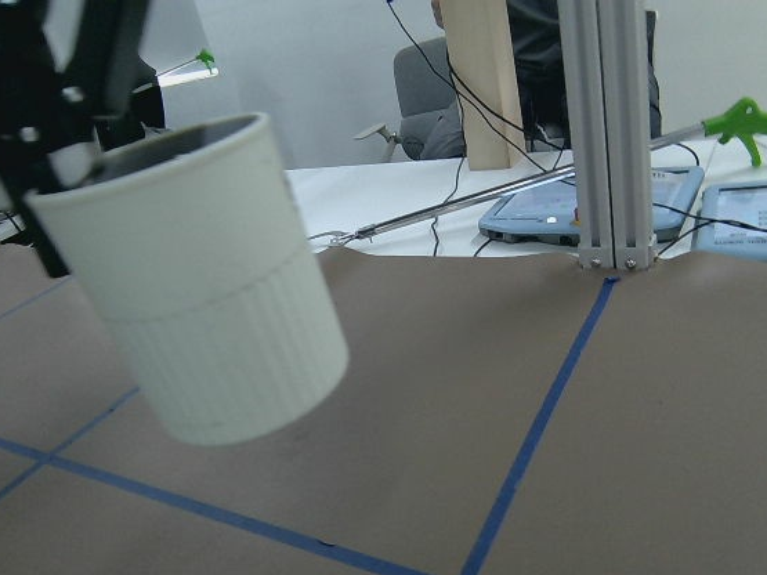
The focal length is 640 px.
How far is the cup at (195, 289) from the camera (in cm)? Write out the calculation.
True size ≈ 8.0 cm
Edge pixels: (103, 322), (311, 249)
Size in pixels = √((311 - 103)² + (322 - 249)²) = 220 px
Depth = focal length × true size / size in pixels = 640 × 8.0 / 220 = 23.3 cm
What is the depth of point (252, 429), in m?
0.25
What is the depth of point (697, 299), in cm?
54.5
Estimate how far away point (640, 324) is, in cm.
53.2
